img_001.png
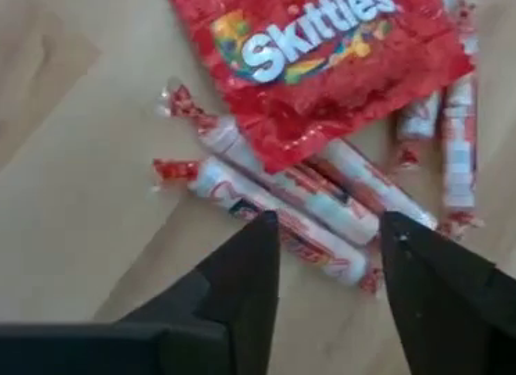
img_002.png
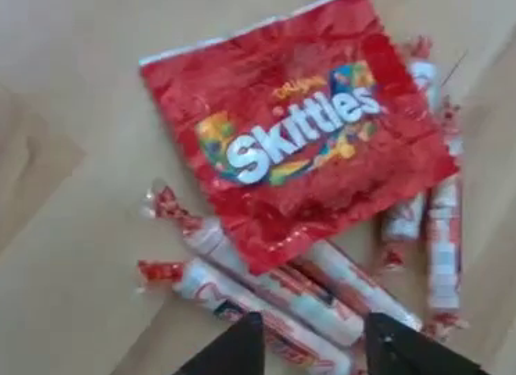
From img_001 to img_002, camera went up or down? up
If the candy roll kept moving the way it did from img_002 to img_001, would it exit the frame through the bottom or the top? the top
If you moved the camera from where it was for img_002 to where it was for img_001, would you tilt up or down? down
